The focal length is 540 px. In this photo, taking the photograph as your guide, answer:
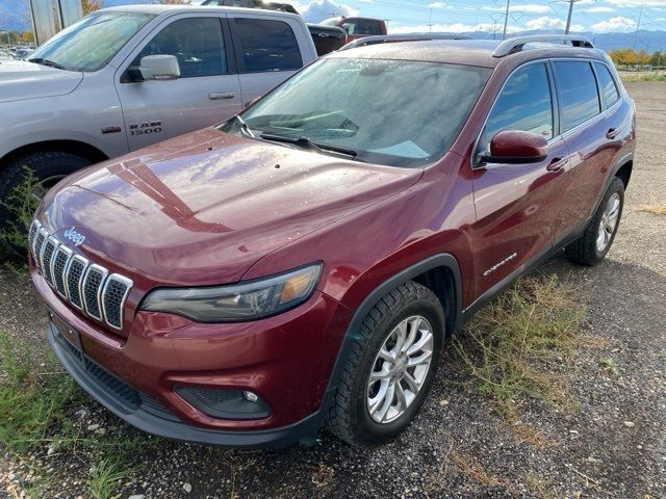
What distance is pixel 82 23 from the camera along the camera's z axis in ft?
16.1

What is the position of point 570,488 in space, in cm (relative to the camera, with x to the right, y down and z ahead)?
(102, 103, 230)

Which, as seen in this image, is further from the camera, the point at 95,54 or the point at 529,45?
the point at 95,54

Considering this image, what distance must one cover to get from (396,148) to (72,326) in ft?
5.53

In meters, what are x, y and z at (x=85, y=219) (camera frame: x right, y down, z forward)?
(-1.02, -0.12, 2.21)

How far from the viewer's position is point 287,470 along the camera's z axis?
2322 mm

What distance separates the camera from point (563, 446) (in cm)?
254

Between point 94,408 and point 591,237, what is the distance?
12.4 ft

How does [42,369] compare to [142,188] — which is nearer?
[142,188]

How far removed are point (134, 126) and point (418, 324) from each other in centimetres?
299

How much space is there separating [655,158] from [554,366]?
29.6 feet

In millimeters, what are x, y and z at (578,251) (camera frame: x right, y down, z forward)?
(2029, 13, 4430)

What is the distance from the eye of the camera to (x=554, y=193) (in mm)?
3346

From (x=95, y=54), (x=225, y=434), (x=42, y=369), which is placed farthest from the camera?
(x=95, y=54)

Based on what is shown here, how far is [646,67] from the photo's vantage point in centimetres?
6581

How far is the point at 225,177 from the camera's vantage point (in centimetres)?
248

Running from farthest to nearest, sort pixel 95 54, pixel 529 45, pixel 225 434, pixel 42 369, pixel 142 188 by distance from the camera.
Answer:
1. pixel 95 54
2. pixel 529 45
3. pixel 42 369
4. pixel 142 188
5. pixel 225 434

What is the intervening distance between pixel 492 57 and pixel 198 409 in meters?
2.43

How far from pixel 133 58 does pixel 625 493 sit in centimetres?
432

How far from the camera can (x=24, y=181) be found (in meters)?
3.72

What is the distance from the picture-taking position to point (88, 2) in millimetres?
31953

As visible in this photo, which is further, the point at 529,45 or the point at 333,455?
the point at 529,45

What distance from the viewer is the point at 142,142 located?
170 inches
